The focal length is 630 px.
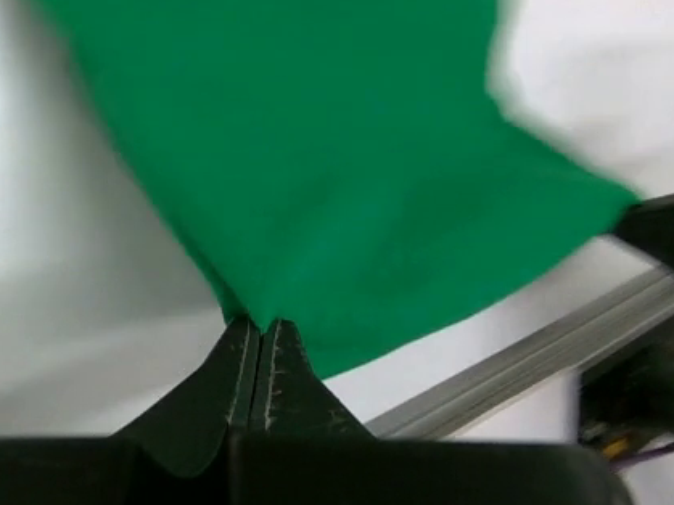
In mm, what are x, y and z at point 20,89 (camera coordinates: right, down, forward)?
(-107, -55, 206)

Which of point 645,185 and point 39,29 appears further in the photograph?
point 645,185

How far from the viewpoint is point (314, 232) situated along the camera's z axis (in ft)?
0.878

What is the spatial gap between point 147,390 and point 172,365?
0.014 metres

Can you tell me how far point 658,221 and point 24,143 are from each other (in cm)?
27.6

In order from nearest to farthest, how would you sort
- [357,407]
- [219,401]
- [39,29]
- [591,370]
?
[219,401] < [39,29] < [357,407] < [591,370]

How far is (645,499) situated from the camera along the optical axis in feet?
2.021

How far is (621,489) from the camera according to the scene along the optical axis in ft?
0.113

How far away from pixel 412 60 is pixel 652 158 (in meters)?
0.293

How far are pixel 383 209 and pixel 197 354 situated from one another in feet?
0.347

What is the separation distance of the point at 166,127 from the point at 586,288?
357 mm

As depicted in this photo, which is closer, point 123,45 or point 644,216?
point 123,45

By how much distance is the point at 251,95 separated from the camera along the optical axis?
10.12 inches

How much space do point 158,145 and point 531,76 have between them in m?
0.255

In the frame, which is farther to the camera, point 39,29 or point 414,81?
point 414,81

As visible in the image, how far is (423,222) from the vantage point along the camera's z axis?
297mm

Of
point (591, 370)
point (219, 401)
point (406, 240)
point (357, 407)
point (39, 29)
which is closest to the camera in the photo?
point (219, 401)

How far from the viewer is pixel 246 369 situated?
106 mm

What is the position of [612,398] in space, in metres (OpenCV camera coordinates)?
(0.216, 0.115, 0.511)

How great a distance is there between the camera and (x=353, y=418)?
8.8 centimetres

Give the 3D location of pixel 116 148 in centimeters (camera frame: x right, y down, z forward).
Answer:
(-8.3, -3.9, 23.1)

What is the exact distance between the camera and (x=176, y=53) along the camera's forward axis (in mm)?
234

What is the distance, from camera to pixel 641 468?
0.597m
